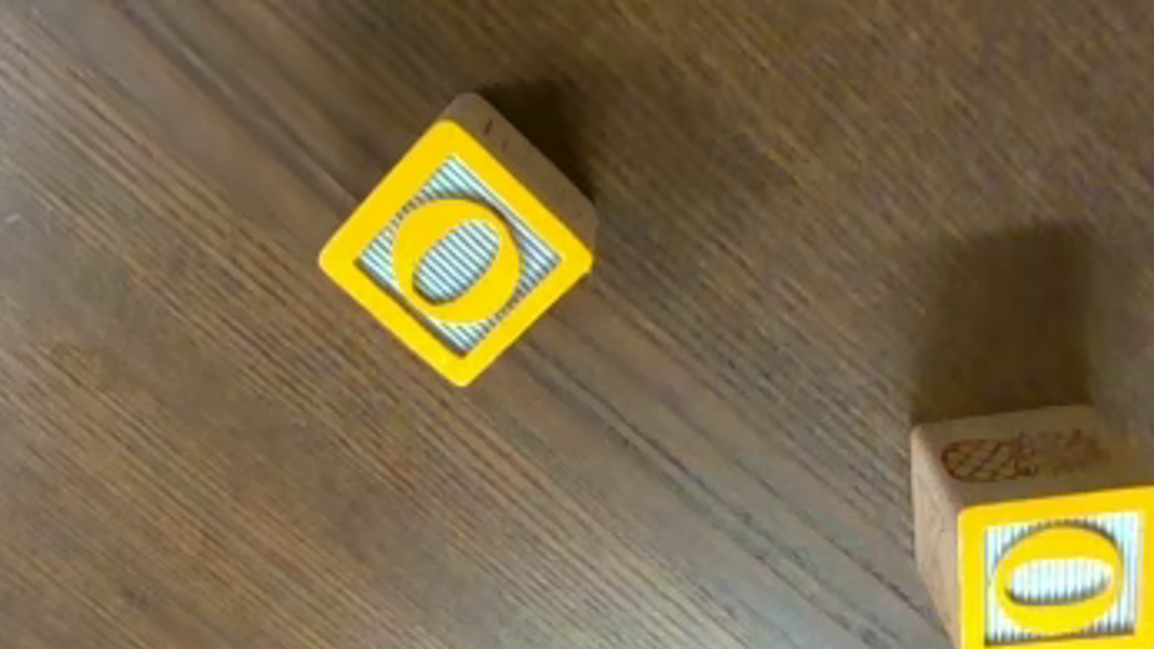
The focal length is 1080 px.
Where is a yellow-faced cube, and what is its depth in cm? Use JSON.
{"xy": [457, 251], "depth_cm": 15.9}
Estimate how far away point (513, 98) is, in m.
0.178
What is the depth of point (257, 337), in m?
0.203
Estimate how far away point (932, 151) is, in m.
0.173
